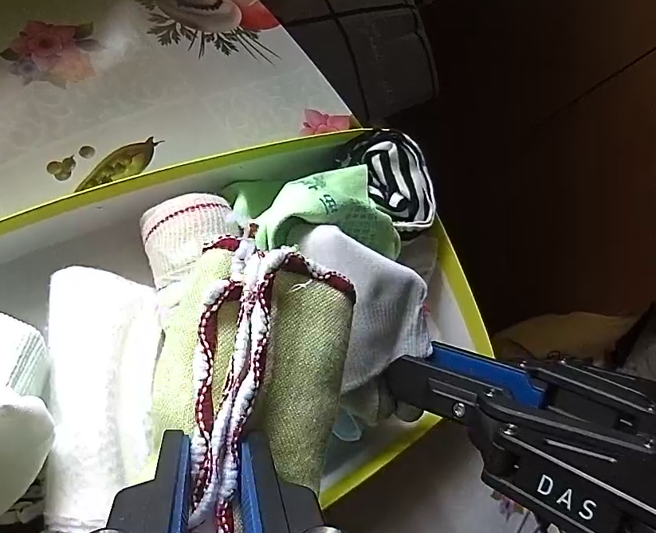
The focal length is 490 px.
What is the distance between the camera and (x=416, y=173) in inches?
10.53

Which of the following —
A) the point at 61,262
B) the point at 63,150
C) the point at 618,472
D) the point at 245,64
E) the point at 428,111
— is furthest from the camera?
the point at 428,111

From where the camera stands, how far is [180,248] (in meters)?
0.178

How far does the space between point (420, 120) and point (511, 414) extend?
0.867 metres

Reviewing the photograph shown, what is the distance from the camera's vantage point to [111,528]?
0.072 meters

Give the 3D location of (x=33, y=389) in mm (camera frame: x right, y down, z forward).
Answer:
(-94, 39, 134)

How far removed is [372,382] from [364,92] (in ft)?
1.697

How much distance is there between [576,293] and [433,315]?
79.9 cm

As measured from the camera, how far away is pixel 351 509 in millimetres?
230

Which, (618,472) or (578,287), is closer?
(618,472)

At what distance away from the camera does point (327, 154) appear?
0.266 metres

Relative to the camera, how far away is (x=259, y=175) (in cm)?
24.4

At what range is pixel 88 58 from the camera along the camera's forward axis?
23.0cm

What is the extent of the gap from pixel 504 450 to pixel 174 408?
9.8 centimetres

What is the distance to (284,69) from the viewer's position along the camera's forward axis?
0.303m

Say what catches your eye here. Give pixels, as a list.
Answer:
- shallow yellow-green box (85, 187)

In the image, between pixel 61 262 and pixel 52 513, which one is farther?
pixel 61 262

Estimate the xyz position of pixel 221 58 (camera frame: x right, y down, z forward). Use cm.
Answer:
(-5.9, -13.1, 28.1)
